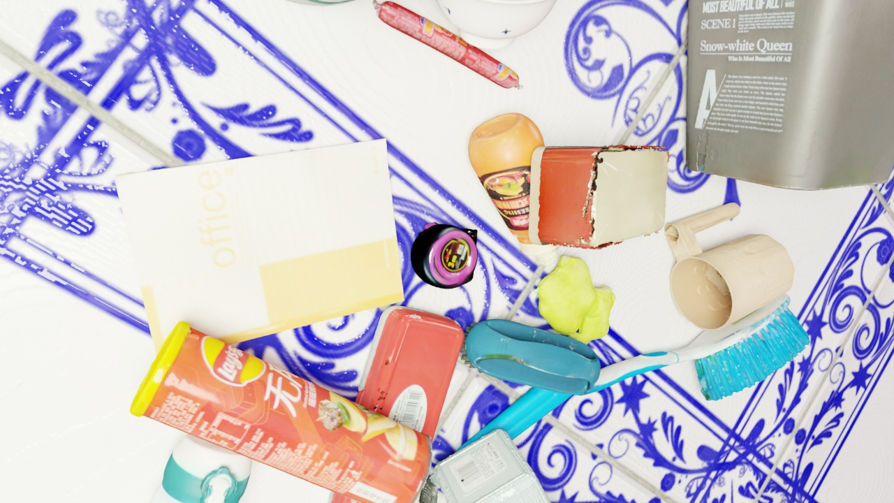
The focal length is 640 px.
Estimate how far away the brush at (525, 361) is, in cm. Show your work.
Edges: (465, 340), (599, 373)
Real size across the line of sight: about 13.0 cm
Size in pixels = sqrt((599 - 465)^2 + (373 - 340)^2) = 138 px
Distance from the camera = focal length * real size / size in pixels = 640 * 13.0 / 138 = 60.3 cm
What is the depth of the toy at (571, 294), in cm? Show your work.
Edges: (547, 274), (605, 335)
Real size across the line of sight: about 8.5 cm
Size in pixels = sqrt((605 - 547)^2 + (335 - 274)^2) = 84 px
Distance from the camera = focal length * real size / size in pixels = 640 * 8.5 / 84 = 64.8 cm
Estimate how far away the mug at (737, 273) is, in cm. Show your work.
Edges: (671, 295), (788, 252)
Real size across the line of sight: about 13.8 cm
Size in pixels = sqrt((788 - 671)^2 + (295 - 252)^2) = 125 px
Distance from the camera = focal length * real size / size in pixels = 640 * 13.8 / 125 = 70.7 cm
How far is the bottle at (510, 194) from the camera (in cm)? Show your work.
Edges: (518, 113), (538, 264)
Real size across the line of sight: about 13.9 cm
Size in pixels = sqrt((538 - 518)^2 + (264 - 113)^2) = 152 px
Distance from the camera = focal length * real size / size in pixels = 640 * 13.9 / 152 = 58.5 cm
